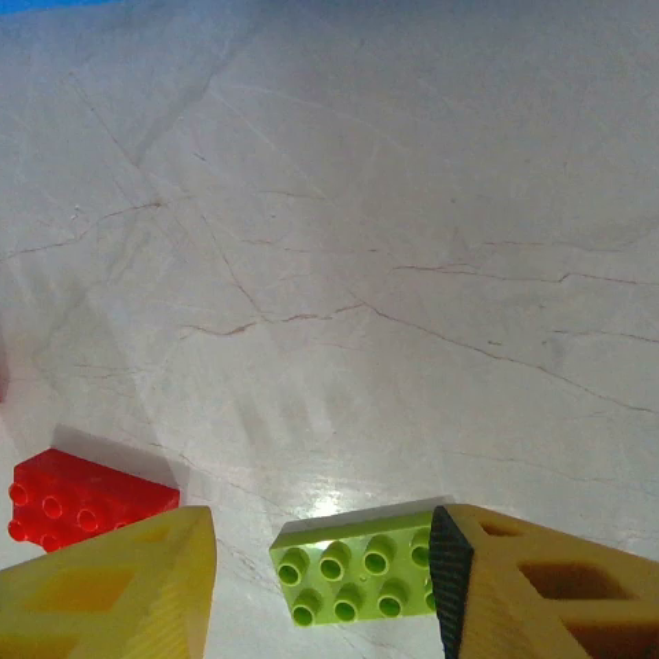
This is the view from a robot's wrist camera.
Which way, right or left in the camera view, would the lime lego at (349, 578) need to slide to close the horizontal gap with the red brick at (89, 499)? Left
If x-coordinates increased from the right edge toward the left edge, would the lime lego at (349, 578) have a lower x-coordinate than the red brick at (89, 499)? Yes
